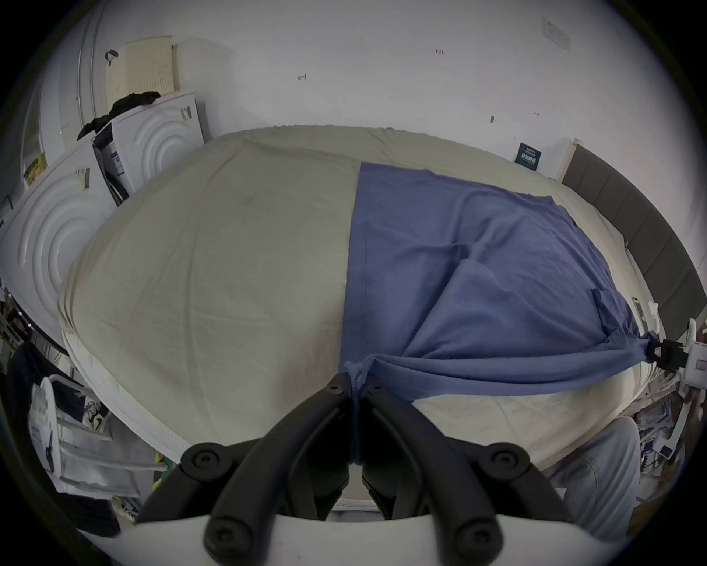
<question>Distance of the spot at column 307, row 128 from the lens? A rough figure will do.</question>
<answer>73 cm</answer>
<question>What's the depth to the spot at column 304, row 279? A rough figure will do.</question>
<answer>22 cm</answer>
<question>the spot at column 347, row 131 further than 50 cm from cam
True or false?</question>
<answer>true</answer>
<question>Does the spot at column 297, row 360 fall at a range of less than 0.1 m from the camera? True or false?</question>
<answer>false</answer>
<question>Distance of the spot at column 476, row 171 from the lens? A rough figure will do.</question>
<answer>48 cm</answer>
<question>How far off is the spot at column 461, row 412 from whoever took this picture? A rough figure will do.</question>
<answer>14 cm</answer>
